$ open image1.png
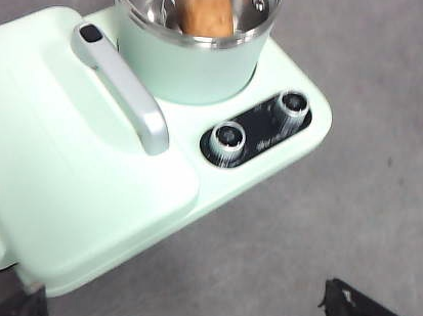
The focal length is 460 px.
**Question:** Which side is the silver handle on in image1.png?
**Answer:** left

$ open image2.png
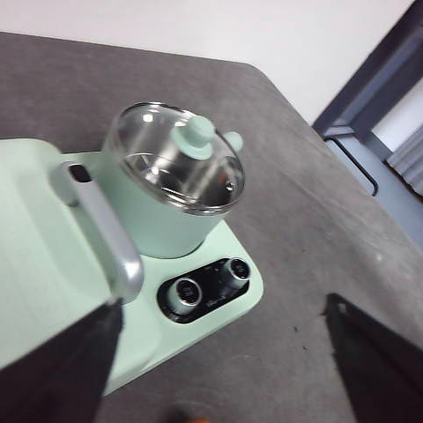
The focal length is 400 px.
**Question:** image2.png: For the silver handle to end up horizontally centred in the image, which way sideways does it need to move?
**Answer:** right

